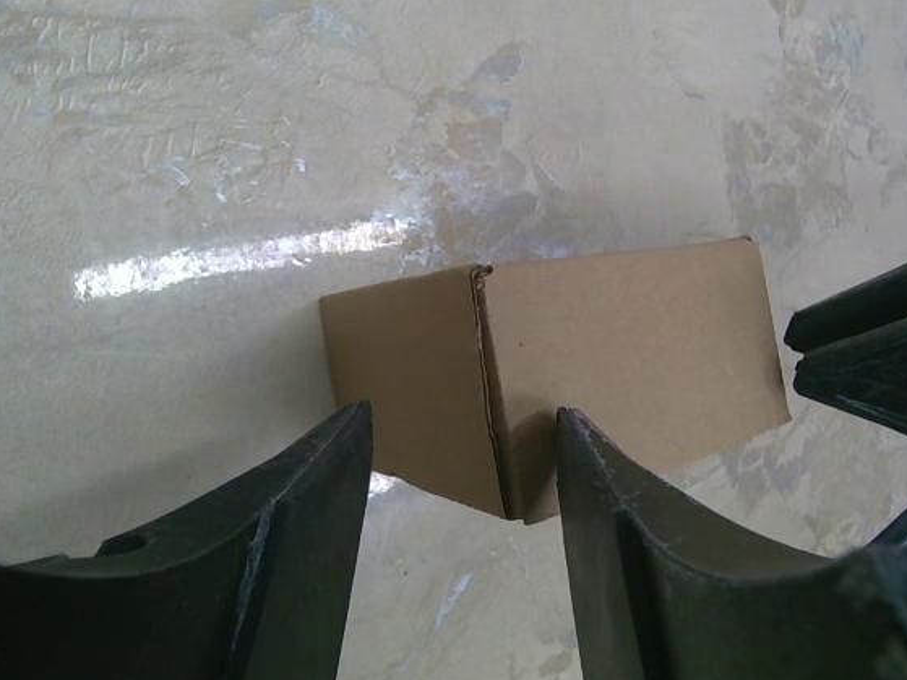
For the fingers to line up with the box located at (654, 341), the hand should shift 0.051 metres to the right.
Measured along the approach axis, the fingertips are short of the box by 0.028 metres.
